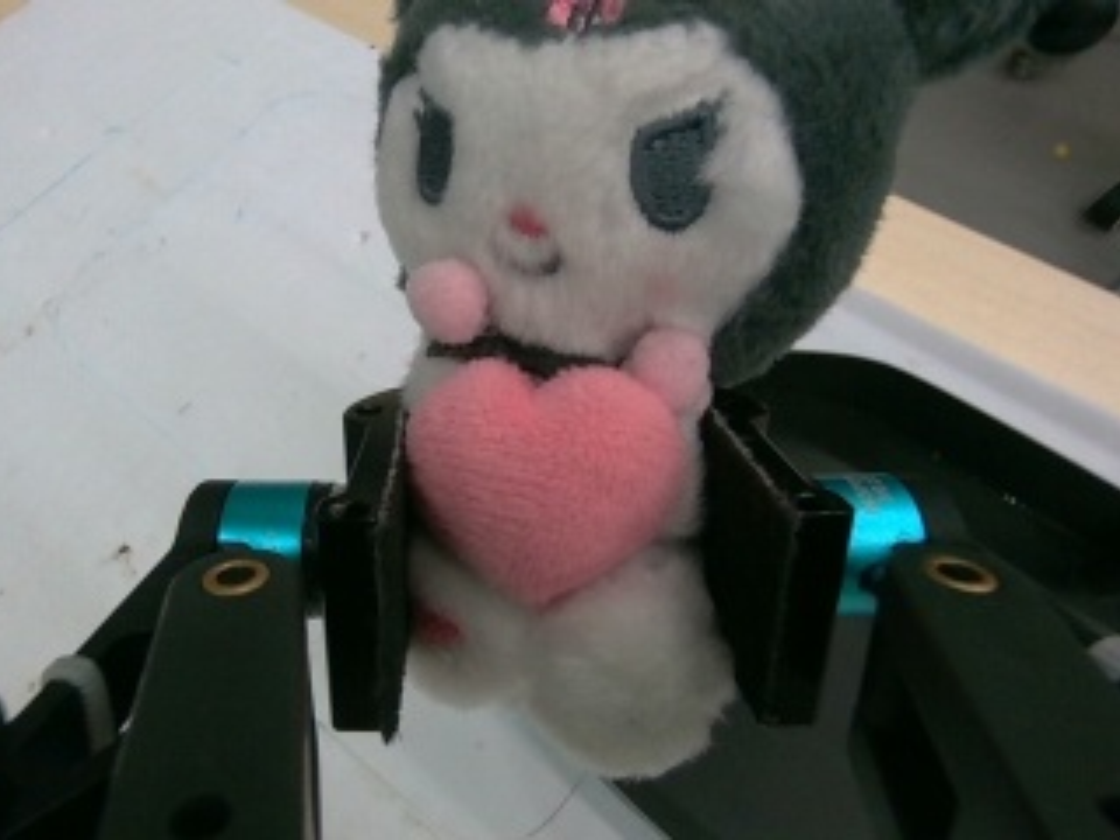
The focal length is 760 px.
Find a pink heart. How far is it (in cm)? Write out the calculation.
Pixel: (544, 481)
Edges: (470, 360), (621, 562)
Apparent size = sqrt((621 - 470)^2 + (562 - 360)^2) = 252 px
Real size ≈ 2.8 cm
Depth = focal length * real size / apparent size = 760 * 2.8 / 252 = 8.4 cm
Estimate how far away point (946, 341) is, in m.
0.279
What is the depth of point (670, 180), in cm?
7.6
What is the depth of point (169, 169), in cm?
34.9
